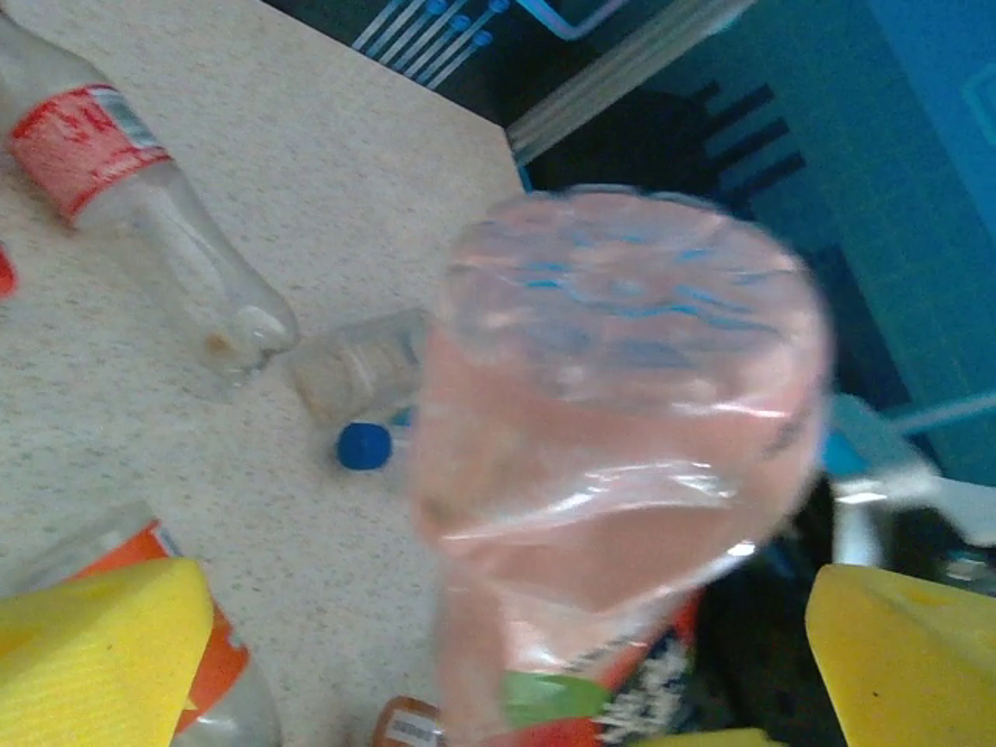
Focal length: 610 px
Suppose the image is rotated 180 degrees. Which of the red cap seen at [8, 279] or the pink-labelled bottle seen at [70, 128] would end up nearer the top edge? the red cap
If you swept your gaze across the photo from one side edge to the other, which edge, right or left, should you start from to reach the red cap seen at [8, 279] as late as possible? right
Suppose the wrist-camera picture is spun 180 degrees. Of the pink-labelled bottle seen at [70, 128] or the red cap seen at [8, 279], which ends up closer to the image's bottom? the pink-labelled bottle
